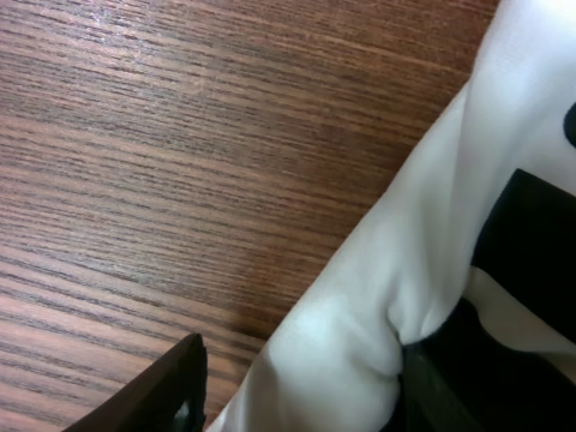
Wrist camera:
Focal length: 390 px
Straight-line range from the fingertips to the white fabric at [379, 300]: 0.025 m.
